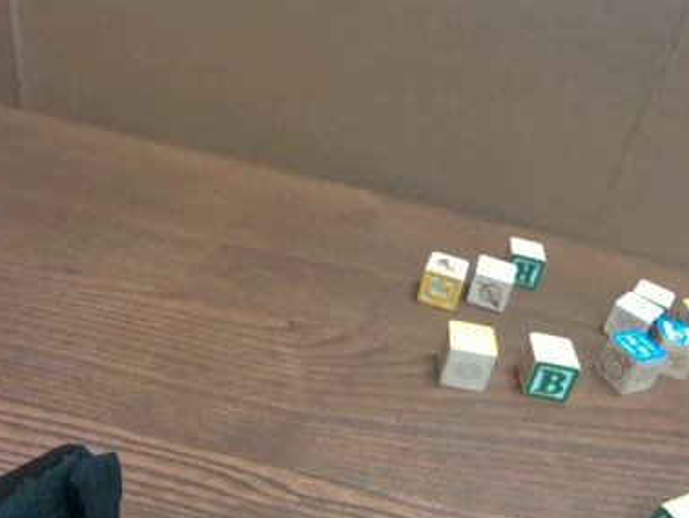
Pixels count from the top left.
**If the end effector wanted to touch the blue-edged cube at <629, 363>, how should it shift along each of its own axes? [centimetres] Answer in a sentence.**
It's 16.4 centimeters to the right, 16.3 centimeters down and 26.8 centimeters forward in the gripper's frame.

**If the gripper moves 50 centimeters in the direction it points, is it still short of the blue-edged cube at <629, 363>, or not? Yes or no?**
no

